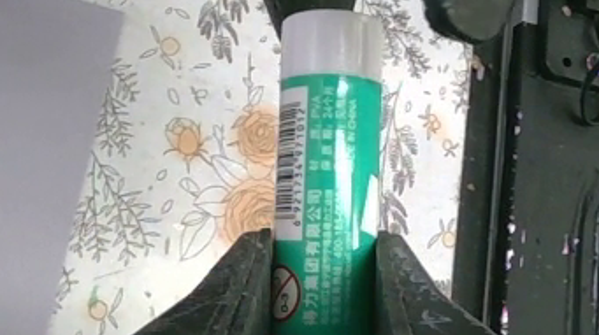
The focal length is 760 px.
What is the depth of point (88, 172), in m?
0.354
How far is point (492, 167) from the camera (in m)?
0.431
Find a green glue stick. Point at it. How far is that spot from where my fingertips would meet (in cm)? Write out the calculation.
Where the fingertips would meet: pixel (322, 250), depth ≈ 14.9 cm
Green glue stick: pixel (327, 195), depth ≈ 13.3 cm
Forward = object depth - fingertip depth = 13.3 - 14.9 = -1.6 cm
Right of the fingertips ≈ 0.1 cm
Down from the fingertips ≈ -1.2 cm
Straight-line distance = sqrt(forward^2 + right^2 + down^2) = sqrt((-1.6)^2 + 0.1^2 + (-1.2)^2) = 2.0 cm
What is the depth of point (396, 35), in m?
0.421
